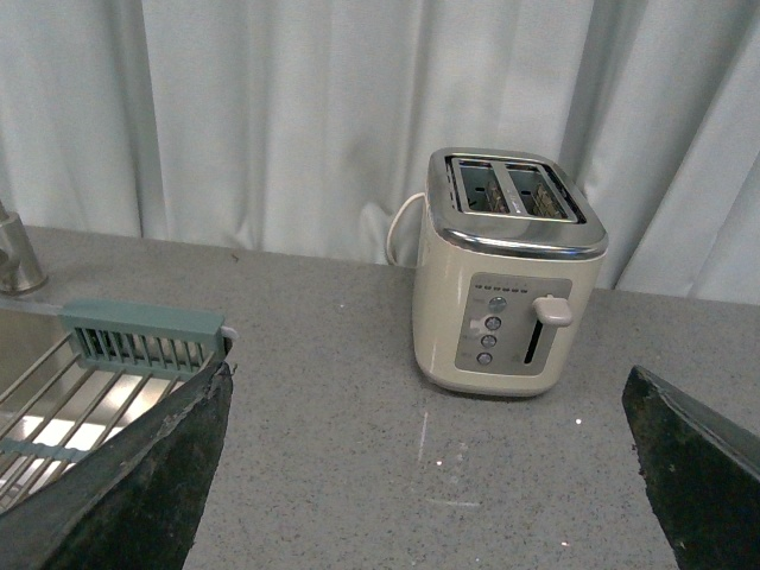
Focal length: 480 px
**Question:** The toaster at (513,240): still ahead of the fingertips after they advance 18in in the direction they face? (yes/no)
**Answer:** No

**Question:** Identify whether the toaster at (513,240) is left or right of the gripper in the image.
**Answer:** right

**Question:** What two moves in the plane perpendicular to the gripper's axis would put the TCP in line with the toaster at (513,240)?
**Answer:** 3.8in right and 3.4in down

